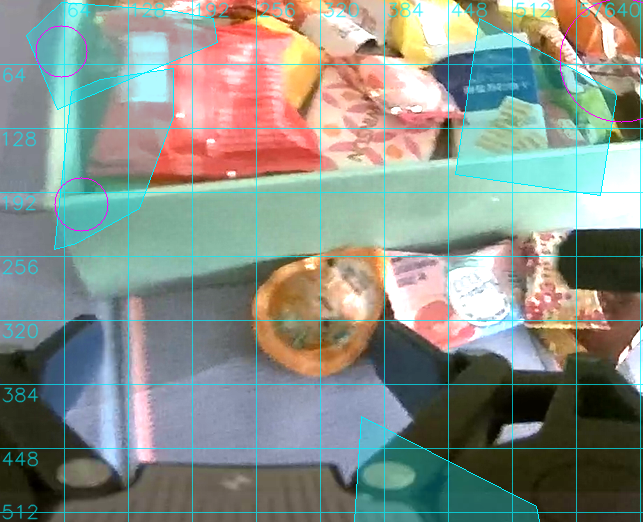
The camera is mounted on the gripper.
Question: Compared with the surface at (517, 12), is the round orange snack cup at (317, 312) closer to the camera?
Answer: Yep

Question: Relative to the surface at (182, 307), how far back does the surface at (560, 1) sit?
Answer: 5.2 in

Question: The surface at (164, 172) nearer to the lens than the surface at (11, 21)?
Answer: Yep

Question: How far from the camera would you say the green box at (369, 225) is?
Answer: 6.5 in

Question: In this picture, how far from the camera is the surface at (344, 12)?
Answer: 10.1 in

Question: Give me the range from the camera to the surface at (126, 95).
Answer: 6.3 in

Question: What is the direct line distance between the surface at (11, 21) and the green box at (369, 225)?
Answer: 9.0 in

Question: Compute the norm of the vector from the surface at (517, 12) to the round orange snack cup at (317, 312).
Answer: 8.9 in

